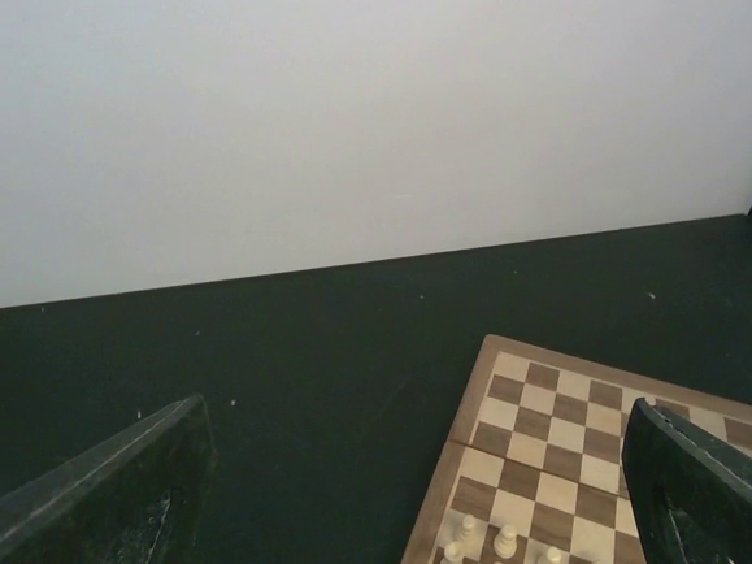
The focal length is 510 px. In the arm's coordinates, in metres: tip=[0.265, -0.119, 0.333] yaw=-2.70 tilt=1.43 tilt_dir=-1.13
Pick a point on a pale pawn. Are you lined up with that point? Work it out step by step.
Pale pawn: at (507, 538)
Going straight down, the gripper lands: below the picture
Gap right in the picture: about 0.073 m
Gap up in the picture: about 0.124 m
Picture right, in the arm's axes = (cos(yaw), sin(yaw)) = (cos(-2.70), sin(-2.70)) = (-0.904, -0.427)
Picture up, in the arm's axes = (-sin(yaw), cos(yaw)) = (0.427, -0.904)
Move = gap right * picture right + gap up * picture up = 0.073 * (-0.904, -0.427) + 0.124 * (0.427, -0.904) = (-0.013, -0.143) m
New position = tip + move = (0.265, -0.119) + (-0.013, -0.143) = (0.252, -0.262) m
Length of the move = sqrt((-0.013)^2 + (-0.143)^2) = 0.144 m
Lined up (within 0.02 m)? 0.144 >= 0.02, so no
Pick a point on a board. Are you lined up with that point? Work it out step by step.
Board: at (529, 460)
Going straight down, the gripper lands: below the picture
Gap right in the picture: about 0.103 m
Gap up in the picture: about 0.198 m
Picture right, in the arm's axes = (cos(yaw), sin(yaw)) = (cos(-2.70), sin(-2.70)) = (-0.904, -0.427)
Picture up, in the arm's axes = (-sin(yaw), cos(yaw)) = (0.427, -0.904)
Move = gap right * picture right + gap up * picture up = 0.103 * (-0.904, -0.427) + 0.198 * (0.427, -0.904) = (-0.009, -0.223) m
New position = tip + move = (0.265, -0.119) + (-0.009, -0.223) = (0.256, -0.342) m
Length of the move = sqrt((-0.009)^2 + (-0.223)^2) = 0.223 m
Lined up (within 0.02 m)? 0.223 >= 0.02, so no
